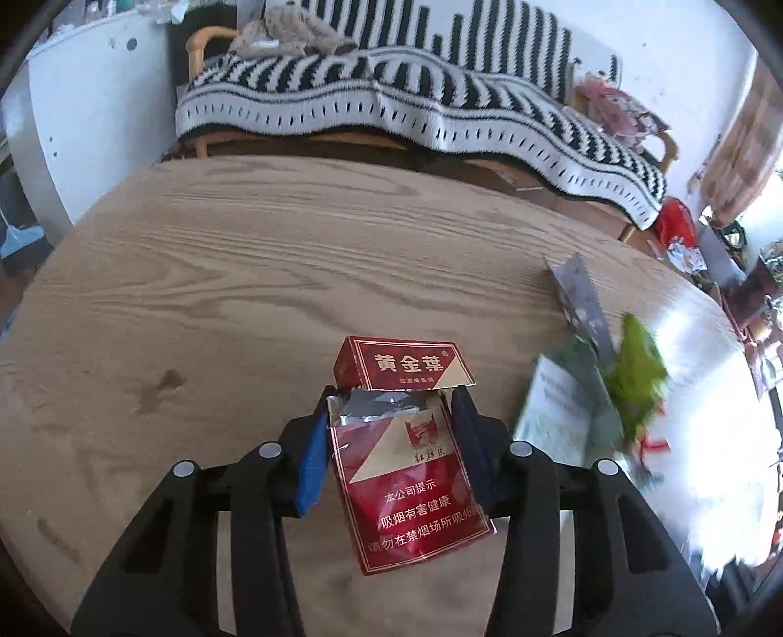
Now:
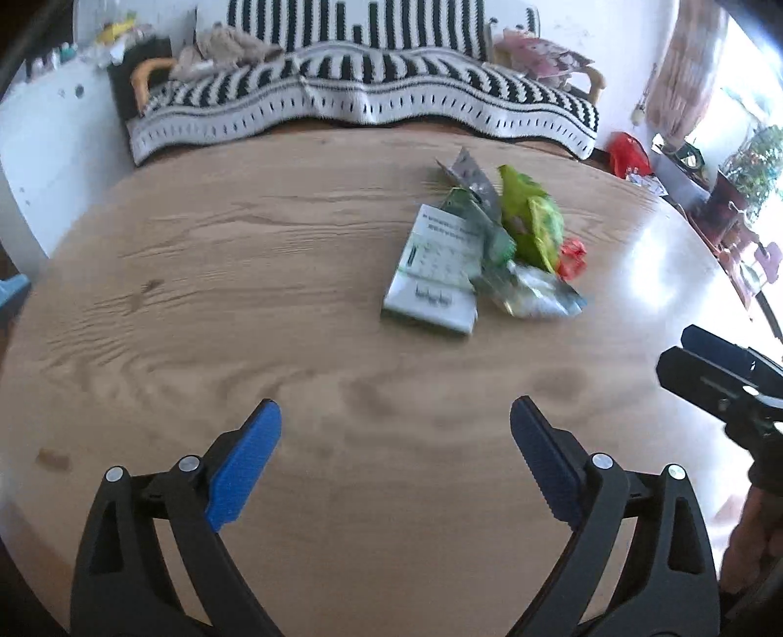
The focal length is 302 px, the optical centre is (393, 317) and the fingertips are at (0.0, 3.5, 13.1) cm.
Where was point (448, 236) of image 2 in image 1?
[560, 408]
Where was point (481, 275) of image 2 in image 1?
[582, 463]
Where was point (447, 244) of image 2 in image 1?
[557, 421]
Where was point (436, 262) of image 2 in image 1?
[545, 447]
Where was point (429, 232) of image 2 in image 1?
[544, 404]
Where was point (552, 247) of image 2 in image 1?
[647, 422]
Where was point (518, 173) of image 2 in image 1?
[642, 330]
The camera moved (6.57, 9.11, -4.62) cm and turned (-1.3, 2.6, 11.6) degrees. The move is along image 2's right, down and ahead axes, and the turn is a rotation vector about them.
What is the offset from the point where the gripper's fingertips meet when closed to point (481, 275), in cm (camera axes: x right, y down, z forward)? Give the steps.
In image 1: (582, 463)
Lens distortion: too large to triangulate
Depth by eye ≈ 19.4 cm
Right of the camera ≈ 5.9 cm
Down from the camera ≈ -2.8 cm
From the fingertips = (right, down, depth) − fingertips = (5.9, -2.8, 19.4) − (0.0, 3.5, 13.1) = (5.9, -6.3, 6.3) cm
Between the fingers? no
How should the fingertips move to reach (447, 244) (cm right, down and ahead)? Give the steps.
In image 1: (557, 421)
Lens distortion: too large to triangulate
Depth by eye ≈ 20.8 cm
Right of the camera ≈ 3.9 cm
Down from the camera ≈ -5.2 cm
From the fingertips = (right, down, depth) − fingertips = (3.9, -5.2, 20.8) − (0.0, 3.5, 13.1) = (3.9, -8.7, 7.7) cm
Between the fingers? no
